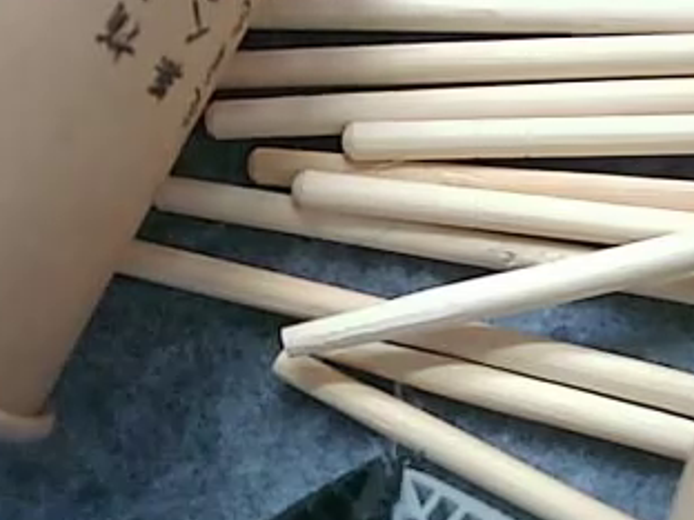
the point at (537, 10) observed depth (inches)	6
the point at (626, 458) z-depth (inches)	5
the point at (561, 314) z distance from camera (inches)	5
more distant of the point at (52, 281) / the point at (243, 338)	point at (243, 338)
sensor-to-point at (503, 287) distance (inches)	5
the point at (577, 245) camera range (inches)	5
